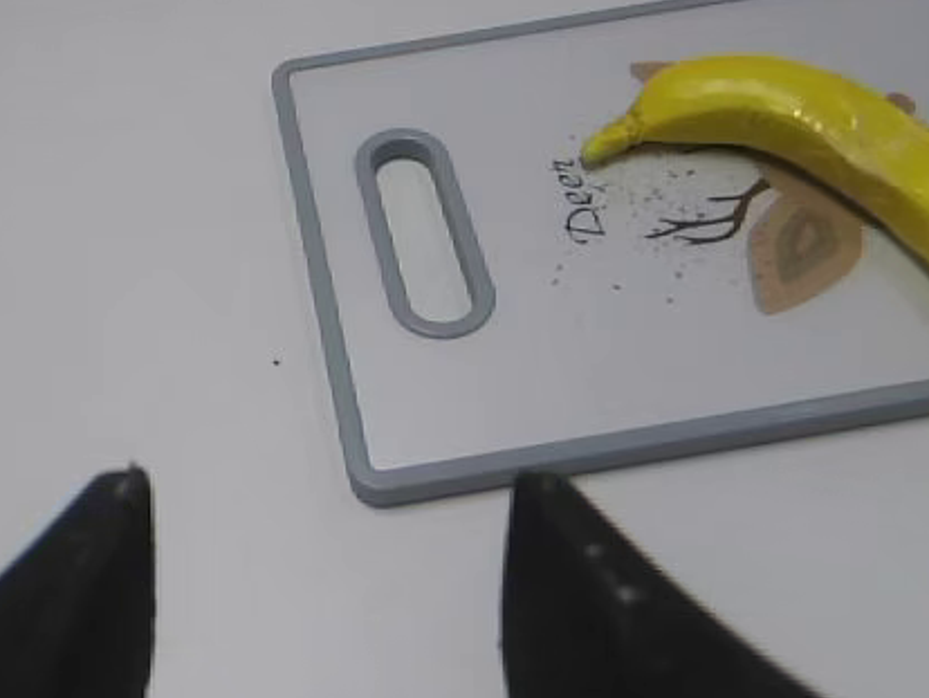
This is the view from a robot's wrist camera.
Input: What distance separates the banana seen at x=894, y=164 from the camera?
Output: 410 mm
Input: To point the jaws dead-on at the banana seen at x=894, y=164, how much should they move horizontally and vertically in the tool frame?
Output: right: 212 mm, then down: 37 mm
